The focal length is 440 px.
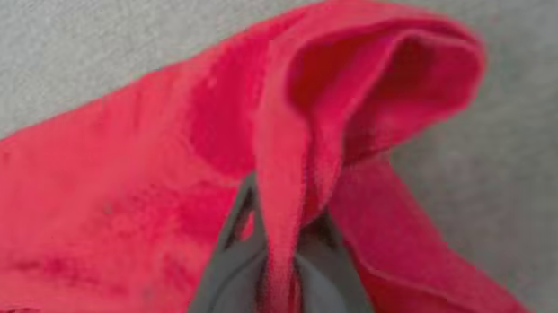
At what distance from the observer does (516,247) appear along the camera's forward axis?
0.121 metres

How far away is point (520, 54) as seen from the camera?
0.384 feet

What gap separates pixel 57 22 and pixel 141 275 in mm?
125

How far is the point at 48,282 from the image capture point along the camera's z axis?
0.683 ft

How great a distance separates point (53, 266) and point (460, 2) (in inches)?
8.09

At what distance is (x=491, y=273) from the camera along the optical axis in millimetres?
125

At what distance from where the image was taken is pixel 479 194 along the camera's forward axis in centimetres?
12.4

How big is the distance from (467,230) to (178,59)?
0.118 meters

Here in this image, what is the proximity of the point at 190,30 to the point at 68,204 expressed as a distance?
10.0 centimetres

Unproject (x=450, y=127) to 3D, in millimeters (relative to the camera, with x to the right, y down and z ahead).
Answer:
(49, -8, 126)

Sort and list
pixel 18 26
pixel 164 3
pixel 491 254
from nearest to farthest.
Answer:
pixel 491 254, pixel 164 3, pixel 18 26

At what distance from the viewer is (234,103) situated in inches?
5.95

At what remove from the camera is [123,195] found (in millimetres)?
176

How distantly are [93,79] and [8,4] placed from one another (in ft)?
0.272

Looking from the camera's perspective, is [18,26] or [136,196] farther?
[18,26]

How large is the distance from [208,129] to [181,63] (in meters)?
0.033

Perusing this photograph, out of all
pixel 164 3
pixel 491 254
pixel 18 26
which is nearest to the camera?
pixel 491 254

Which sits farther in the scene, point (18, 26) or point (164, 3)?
point (18, 26)

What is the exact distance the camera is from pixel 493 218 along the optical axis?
0.123m

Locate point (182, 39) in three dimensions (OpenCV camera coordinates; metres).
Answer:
(-0.037, -0.045, 0.167)

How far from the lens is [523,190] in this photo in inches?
4.69

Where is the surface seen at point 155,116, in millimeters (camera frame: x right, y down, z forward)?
(-48, -16, 167)

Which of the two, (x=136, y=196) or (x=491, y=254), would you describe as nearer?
(x=491, y=254)
